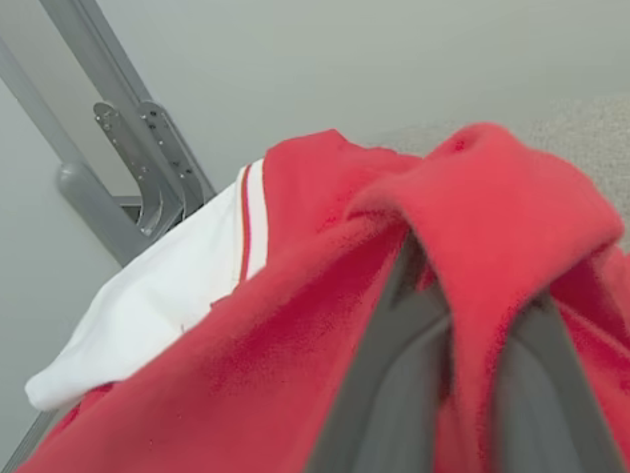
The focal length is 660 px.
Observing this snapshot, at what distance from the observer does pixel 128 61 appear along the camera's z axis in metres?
0.812

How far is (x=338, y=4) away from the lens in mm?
666

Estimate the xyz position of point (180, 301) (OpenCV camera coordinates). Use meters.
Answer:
(-0.050, 0.024, 0.268)

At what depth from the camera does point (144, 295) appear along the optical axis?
28.1 centimetres

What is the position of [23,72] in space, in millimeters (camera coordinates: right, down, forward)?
(-288, -167, 699)

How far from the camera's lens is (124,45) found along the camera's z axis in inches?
31.40

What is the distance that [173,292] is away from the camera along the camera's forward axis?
0.273 metres

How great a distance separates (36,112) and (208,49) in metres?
0.188

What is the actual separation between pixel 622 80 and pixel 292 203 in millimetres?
500

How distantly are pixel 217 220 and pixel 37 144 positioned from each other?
19.84 inches

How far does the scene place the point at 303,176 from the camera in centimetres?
26.9

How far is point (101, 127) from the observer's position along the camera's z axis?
2.660 feet

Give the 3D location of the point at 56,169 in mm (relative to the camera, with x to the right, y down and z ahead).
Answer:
(-268, -73, 743)

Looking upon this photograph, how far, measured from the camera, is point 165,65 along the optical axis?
2.619ft

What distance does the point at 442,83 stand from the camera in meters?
0.692

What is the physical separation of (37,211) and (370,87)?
1.207ft
